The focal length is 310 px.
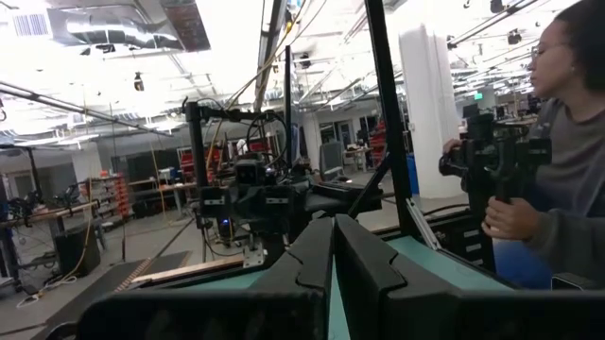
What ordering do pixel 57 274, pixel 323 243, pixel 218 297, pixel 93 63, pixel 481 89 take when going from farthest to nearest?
1. pixel 481 89
2. pixel 93 63
3. pixel 57 274
4. pixel 323 243
5. pixel 218 297

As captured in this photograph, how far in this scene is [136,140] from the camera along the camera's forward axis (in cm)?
429.4

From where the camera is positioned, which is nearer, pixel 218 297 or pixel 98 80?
pixel 218 297

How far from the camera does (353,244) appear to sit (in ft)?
0.263

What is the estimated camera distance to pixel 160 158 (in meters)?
4.262

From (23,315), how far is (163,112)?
2883 millimetres

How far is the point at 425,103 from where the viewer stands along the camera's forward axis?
10.055ft

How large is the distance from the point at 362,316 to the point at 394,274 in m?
0.016

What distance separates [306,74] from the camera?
4.282m

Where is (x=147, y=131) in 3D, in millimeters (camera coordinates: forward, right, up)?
(4331, -2237, 586)

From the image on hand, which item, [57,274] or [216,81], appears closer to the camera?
[57,274]

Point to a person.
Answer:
(558,170)

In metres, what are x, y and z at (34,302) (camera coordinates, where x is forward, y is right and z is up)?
(2.331, -2.082, -1.000)

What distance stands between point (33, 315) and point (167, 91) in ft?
10.135

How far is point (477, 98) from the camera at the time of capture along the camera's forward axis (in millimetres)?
4100

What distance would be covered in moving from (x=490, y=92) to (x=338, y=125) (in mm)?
2060

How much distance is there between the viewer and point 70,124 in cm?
405.8

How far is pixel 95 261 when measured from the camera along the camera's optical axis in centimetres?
302.0
